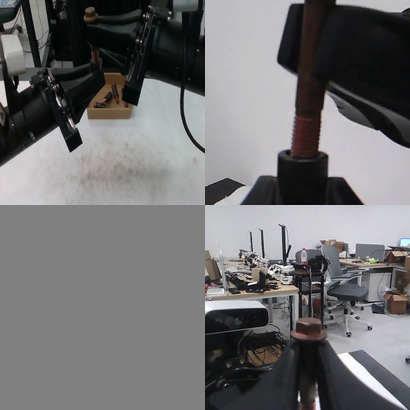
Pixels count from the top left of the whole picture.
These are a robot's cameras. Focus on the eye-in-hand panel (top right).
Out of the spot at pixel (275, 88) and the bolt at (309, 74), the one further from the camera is the spot at pixel (275, 88).
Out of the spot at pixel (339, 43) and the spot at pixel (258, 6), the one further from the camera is the spot at pixel (258, 6).
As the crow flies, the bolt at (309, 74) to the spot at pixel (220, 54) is 75.4 cm.
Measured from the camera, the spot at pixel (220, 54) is 81.5 cm away.
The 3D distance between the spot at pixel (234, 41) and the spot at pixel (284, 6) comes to 15.7 cm.
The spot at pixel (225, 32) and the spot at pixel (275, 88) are 18.8 cm apart.
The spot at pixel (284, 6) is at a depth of 71.7 cm.
